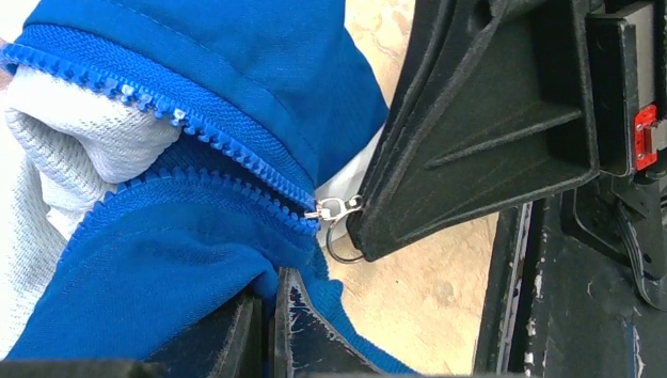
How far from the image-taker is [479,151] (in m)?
0.152

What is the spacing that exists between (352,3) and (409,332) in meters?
0.204

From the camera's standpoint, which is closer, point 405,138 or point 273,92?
point 273,92

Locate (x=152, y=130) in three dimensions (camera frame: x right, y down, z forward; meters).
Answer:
(-0.041, -0.013, 0.101)

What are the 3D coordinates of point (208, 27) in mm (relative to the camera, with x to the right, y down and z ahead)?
(-29, -38, 105)

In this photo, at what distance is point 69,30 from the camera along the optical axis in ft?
0.300

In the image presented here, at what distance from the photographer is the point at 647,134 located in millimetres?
141

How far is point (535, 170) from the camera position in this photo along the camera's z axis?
0.158m

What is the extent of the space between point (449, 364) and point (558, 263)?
0.100 m

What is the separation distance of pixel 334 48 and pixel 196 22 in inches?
1.70

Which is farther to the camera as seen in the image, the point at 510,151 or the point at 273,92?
the point at 510,151

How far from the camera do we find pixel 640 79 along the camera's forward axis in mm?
134

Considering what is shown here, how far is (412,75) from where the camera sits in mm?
149

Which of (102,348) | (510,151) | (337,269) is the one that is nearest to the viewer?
(102,348)

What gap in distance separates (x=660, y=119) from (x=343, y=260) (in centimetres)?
11.8

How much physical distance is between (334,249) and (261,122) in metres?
0.097

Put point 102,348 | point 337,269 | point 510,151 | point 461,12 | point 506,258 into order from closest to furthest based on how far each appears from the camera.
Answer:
point 102,348
point 461,12
point 510,151
point 337,269
point 506,258

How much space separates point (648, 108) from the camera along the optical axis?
0.457 ft

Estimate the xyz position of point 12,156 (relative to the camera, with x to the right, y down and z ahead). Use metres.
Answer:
(-0.111, -0.011, 0.149)

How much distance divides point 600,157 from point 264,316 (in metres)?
0.115

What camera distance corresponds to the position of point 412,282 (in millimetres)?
213

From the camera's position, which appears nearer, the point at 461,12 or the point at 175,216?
the point at 175,216

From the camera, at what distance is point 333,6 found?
130mm
